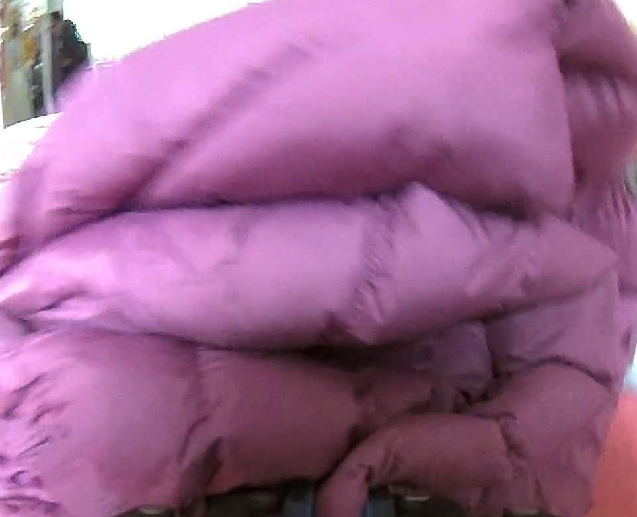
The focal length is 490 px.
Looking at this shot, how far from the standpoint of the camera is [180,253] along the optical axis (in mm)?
114

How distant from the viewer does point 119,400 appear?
101 mm

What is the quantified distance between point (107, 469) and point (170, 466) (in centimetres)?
1.5

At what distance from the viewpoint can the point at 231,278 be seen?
111mm

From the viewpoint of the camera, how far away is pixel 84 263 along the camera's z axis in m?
0.115

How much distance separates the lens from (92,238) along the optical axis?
119 millimetres

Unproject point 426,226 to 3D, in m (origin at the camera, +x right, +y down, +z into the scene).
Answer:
(0.026, -0.008, 0.118)

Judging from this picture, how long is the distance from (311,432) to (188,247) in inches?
2.04

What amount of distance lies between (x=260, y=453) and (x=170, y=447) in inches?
0.81

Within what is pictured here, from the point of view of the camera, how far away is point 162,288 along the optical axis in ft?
0.364

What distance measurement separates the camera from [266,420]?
106mm

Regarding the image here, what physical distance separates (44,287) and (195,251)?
1.66 inches

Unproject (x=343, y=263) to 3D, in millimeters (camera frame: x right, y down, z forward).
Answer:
(6, 1, 113)

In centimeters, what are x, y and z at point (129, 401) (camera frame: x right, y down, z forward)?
(-4.2, 3.0, 10.1)

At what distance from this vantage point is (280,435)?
106 millimetres

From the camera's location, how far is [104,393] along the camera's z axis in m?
0.101
